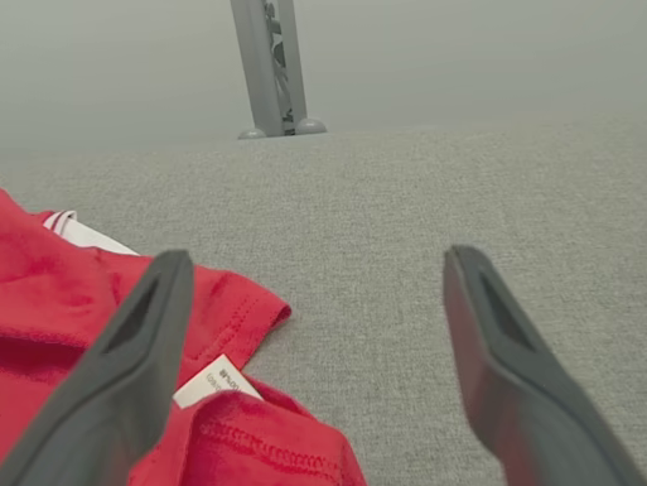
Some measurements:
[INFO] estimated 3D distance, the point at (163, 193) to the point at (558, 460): 35.6 cm.
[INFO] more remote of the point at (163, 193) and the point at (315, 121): The point at (315, 121).
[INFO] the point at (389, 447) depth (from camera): 22.5 cm.
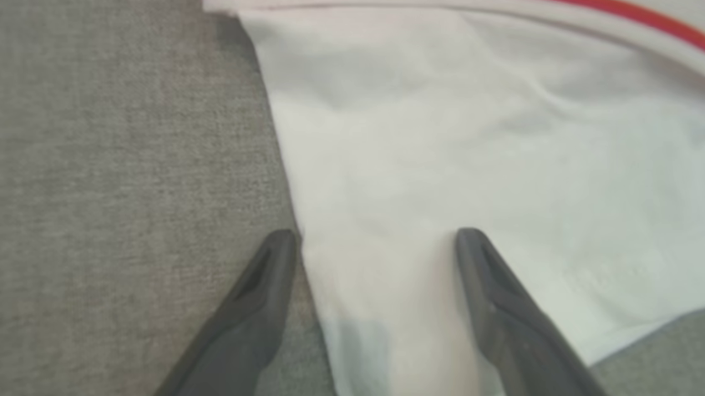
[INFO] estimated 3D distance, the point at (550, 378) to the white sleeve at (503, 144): 6.7 cm.
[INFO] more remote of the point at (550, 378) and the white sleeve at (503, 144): The white sleeve at (503, 144).
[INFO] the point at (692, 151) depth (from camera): 11.1 cm.
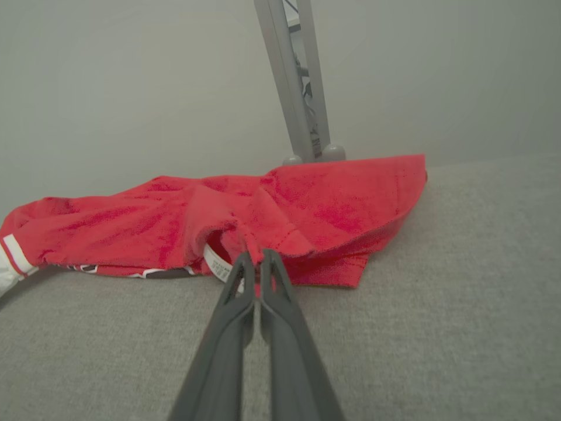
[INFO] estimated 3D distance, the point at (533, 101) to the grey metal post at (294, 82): 32.8 cm.
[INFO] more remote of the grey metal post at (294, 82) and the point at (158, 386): The grey metal post at (294, 82).
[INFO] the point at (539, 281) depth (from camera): 15.0 cm.
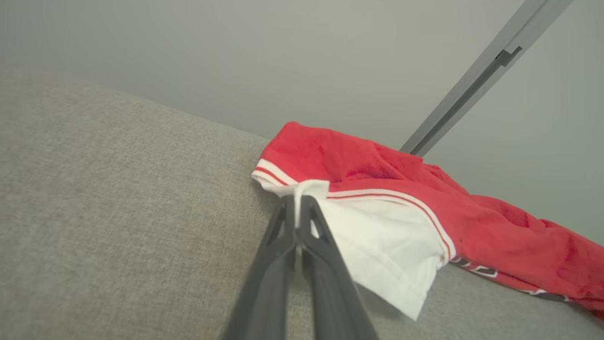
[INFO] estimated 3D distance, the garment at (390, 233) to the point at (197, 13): 41.6 cm.
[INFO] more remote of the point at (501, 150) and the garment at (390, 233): The point at (501, 150).
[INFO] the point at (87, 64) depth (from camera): 44.3 cm.
